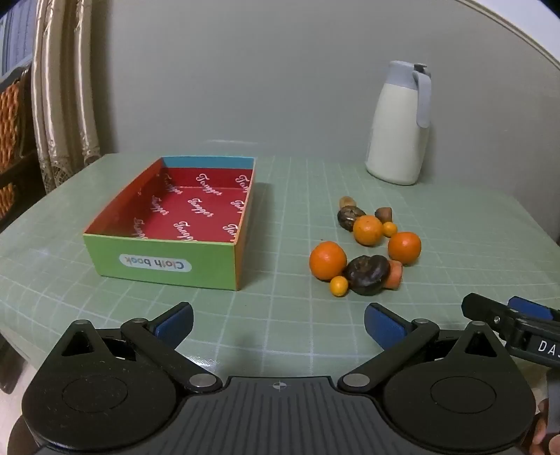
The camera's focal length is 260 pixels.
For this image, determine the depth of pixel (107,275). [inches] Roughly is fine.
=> 9 in
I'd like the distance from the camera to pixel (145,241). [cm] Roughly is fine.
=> 21 cm
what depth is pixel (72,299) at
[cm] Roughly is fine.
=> 21 cm
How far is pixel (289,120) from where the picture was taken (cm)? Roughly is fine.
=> 59 cm
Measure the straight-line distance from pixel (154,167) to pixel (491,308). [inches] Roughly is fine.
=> 18 in
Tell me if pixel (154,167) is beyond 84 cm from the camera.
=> nope
